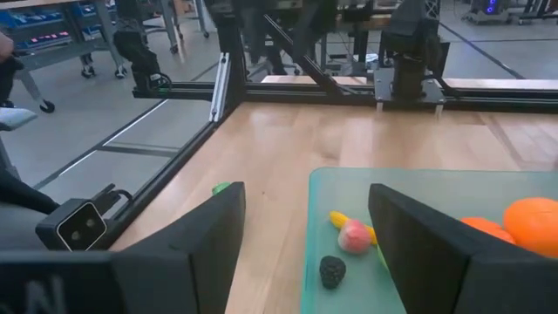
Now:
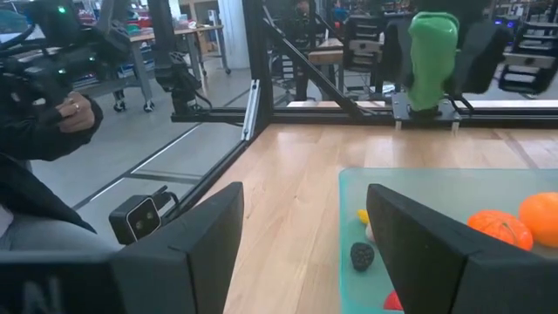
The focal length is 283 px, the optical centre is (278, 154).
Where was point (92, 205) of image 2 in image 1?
[61, 181]
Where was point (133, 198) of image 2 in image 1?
[70, 202]
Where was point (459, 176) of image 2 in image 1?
[443, 178]
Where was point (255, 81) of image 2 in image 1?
[224, 54]
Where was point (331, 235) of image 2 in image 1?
[301, 241]
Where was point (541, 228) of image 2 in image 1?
[527, 238]
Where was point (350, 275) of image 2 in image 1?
[318, 294]
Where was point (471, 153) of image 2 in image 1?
[454, 140]
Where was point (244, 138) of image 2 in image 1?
[212, 119]
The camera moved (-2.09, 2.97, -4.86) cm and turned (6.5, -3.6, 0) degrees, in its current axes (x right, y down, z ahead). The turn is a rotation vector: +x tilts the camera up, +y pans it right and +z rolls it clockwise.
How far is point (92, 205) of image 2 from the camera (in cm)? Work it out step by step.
Match in image 1: (61, 181)
Lens distortion: small
With the camera's turn undone = (61, 181) rotated by (-6.5, 3.6, 0) degrees = (85, 212)
Shift in x = 85 − 92 = -7 px, too small to triangulate
Depth by eye ≈ 201.1 cm
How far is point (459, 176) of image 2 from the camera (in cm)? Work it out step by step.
Match in image 1: (443, 178)
Lens distortion: small
With the camera's turn undone = (443, 178) rotated by (-6.5, 3.6, 0) degrees = (471, 212)
Shift in y = 212 − 176 = 36 px
Pixels from centre = 212 − 154 = 58 px
Depth = (focal length × move down − pixels from centre × move ahead) / shift = (283 × 2.97 − 58 × (-4.86)) / 36 = (840.51 − (-281.88)) / 36 = 1122.39 / 36 = 31.2 cm
